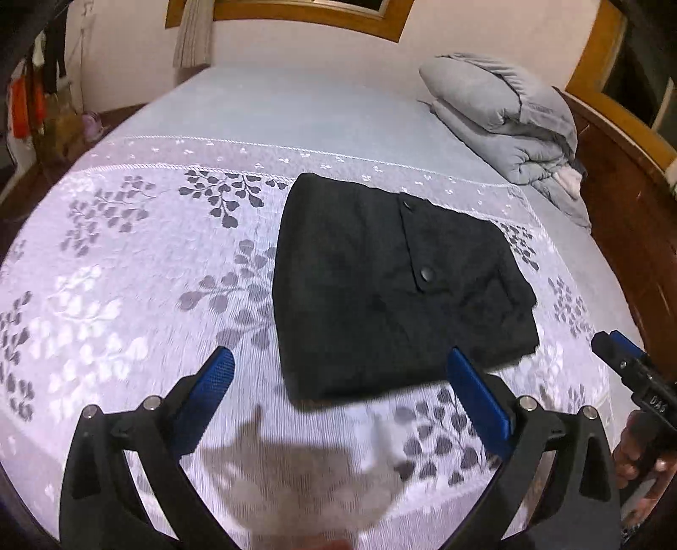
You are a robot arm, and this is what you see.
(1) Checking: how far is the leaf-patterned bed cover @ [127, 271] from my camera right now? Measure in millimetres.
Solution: 238 millimetres.
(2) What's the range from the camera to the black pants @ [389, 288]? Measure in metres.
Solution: 0.228 metres.
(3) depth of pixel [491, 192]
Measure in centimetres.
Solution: 61.9 centimetres.
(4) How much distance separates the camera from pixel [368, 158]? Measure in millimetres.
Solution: 572 millimetres.
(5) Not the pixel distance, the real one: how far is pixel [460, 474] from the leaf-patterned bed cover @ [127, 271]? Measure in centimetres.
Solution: 44.5 centimetres.
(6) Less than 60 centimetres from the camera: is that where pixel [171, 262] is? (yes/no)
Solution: Yes.
